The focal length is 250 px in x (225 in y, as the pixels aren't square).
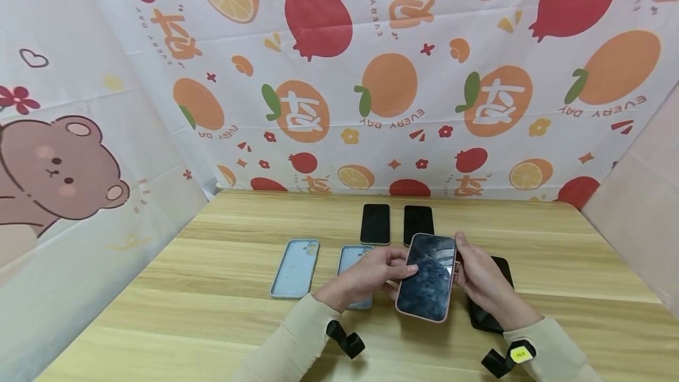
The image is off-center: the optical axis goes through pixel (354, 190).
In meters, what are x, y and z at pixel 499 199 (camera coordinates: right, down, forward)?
(0.409, 0.029, 0.708)

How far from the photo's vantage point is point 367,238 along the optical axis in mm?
849

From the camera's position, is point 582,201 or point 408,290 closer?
point 408,290

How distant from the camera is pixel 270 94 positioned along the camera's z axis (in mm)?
531

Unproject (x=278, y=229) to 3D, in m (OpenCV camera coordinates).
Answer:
(-0.189, 0.108, 0.612)

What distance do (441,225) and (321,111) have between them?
15.98 inches

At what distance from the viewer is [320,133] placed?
586mm

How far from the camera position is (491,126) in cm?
54.7

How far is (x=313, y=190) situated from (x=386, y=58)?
0.427 m

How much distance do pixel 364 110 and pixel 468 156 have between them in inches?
11.10

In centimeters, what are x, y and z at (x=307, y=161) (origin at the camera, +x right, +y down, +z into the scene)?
(-12.5, -8.4, 65.2)

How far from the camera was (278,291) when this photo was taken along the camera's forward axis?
47.6 centimetres

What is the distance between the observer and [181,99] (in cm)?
56.4

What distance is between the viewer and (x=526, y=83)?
1.600ft

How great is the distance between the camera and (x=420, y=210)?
74.5cm

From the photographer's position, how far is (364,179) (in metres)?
0.682

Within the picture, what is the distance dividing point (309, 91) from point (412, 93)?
0.212 metres

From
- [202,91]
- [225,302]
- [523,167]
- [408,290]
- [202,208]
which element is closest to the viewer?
[408,290]

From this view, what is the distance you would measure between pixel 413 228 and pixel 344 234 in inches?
9.67

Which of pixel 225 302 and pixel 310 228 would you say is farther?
pixel 310 228

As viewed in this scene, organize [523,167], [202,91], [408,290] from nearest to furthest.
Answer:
[408,290], [202,91], [523,167]

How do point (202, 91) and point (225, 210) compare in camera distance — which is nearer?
point (202, 91)

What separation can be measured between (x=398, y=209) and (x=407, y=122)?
250 mm
